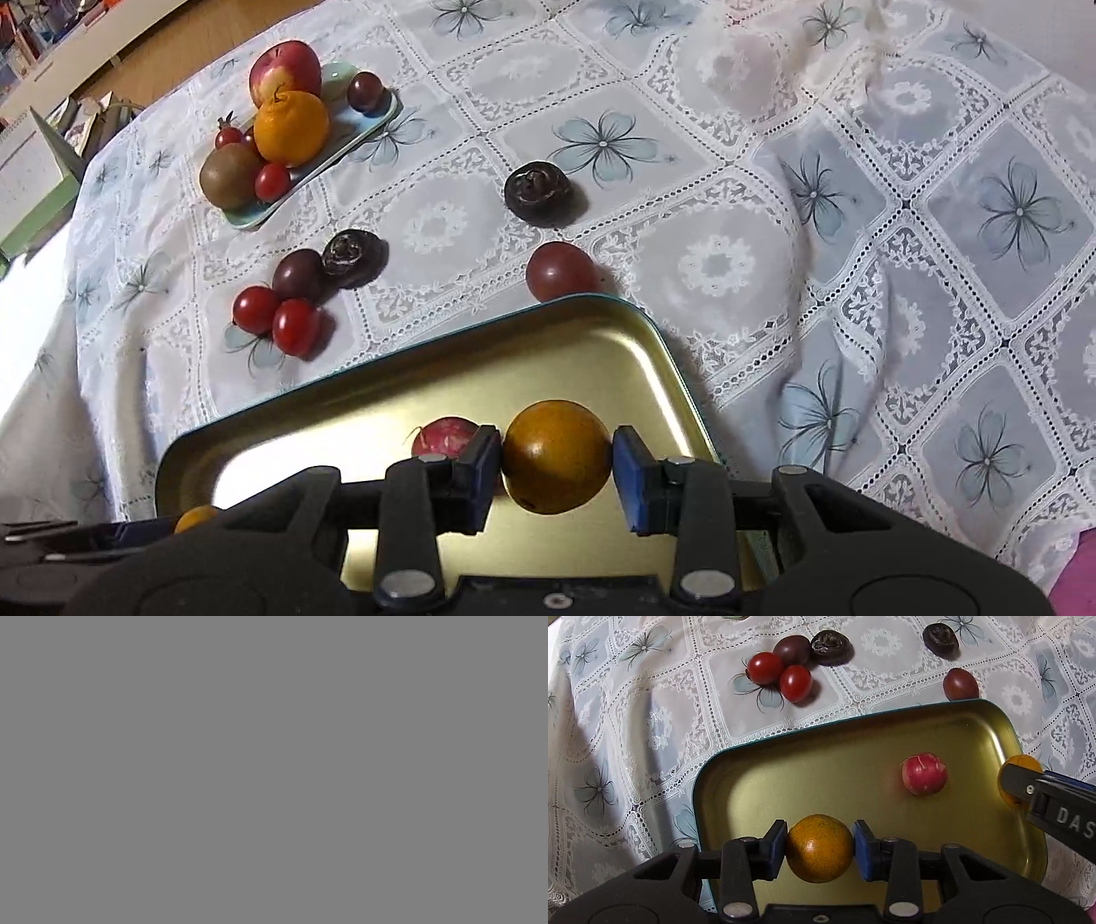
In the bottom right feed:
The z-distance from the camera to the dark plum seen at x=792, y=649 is 263 millimeters.
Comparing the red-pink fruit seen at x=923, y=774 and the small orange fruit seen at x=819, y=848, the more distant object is the red-pink fruit.
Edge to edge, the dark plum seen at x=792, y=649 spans 39 millimeters.
